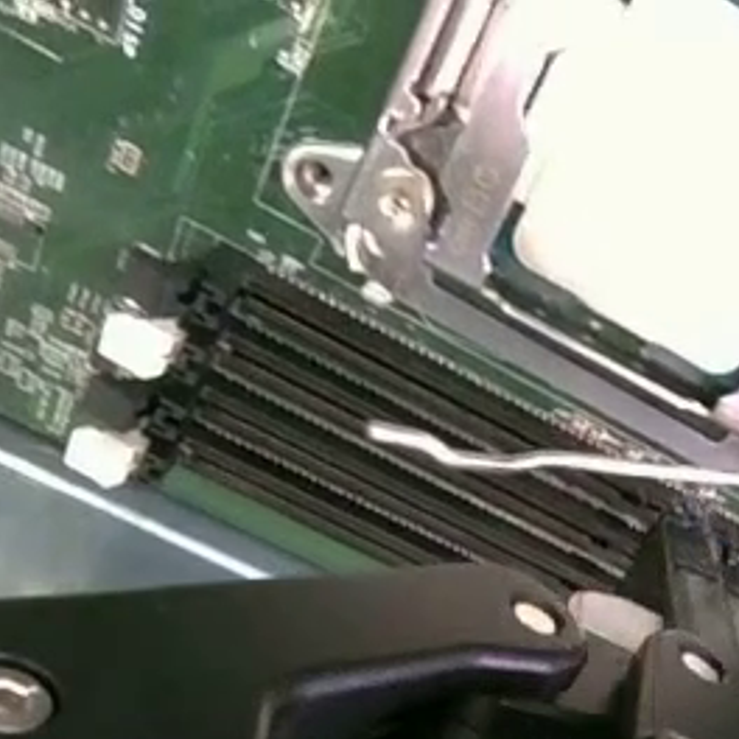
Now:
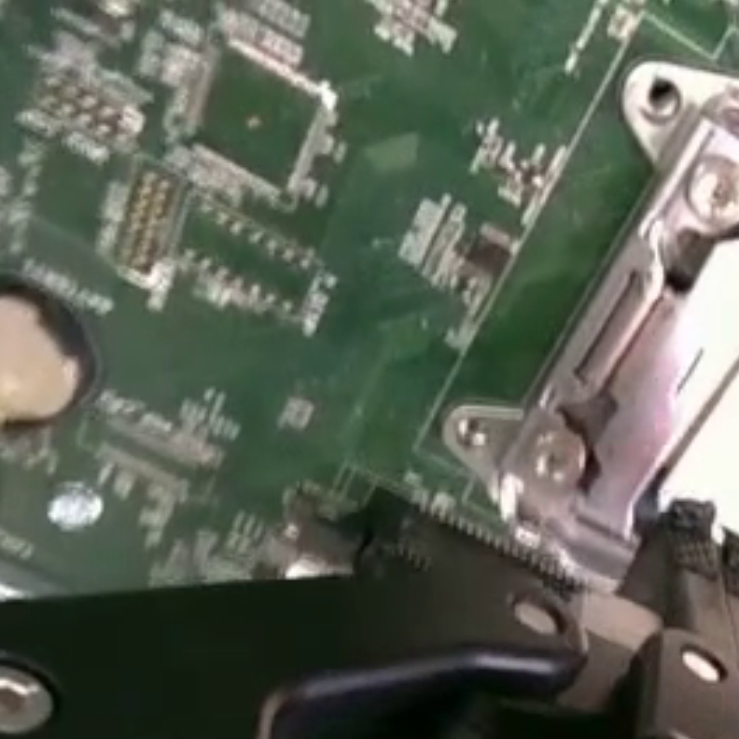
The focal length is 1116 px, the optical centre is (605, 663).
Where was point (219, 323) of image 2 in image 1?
[31, 43]
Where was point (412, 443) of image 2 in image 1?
[252, 194]
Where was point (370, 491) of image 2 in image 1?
[210, 248]
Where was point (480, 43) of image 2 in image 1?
out of view
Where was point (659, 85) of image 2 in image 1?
out of view
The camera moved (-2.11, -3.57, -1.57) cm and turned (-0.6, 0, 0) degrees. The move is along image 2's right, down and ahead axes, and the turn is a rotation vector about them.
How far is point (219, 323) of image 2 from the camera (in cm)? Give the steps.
Match in image 1: (31, 43)
Lens distortion: too large to triangulate
Estimated depth ≈ 16.6 cm
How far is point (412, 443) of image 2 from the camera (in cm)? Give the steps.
Match in image 1: (252, 194)
Lens distortion: small
Corrected for the turn = (252, 194) rotated by (0.6, 0, 0) degrees = (250, 180)
Disparity in y = 180 − 443 = -263 px
Pixels from centre = 180 − 663 = -483 px
Depth = (focal length × move down − pixels from centre × move ahead) / disparity = (1116 × (-3.57) − (-483) × (-1.57)) / (-263) = (-3984.12 − 758.31) / (-263) = -4742.43 / (-263) = 18.0 cm
